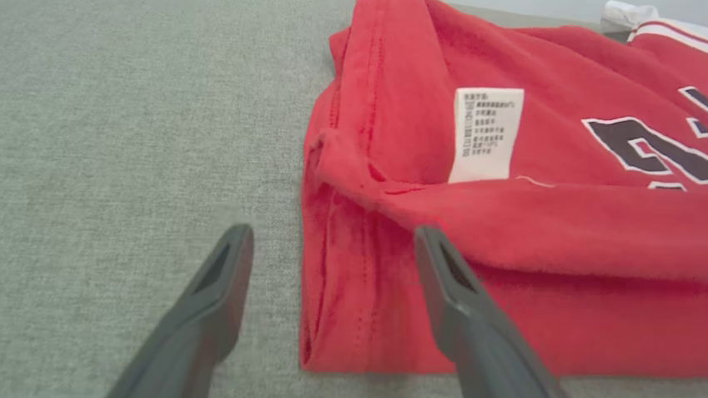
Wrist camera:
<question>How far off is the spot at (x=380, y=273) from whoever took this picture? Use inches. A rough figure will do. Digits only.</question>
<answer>5</answer>
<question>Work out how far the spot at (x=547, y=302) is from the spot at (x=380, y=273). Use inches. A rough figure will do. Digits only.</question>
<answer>2</answer>
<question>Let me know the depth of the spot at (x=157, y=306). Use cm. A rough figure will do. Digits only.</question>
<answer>12</answer>
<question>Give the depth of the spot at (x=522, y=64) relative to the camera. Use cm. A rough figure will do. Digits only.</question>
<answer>24</answer>
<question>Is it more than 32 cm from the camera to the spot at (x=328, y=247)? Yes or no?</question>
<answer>no</answer>
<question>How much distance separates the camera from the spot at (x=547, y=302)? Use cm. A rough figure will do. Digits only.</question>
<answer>14</answer>
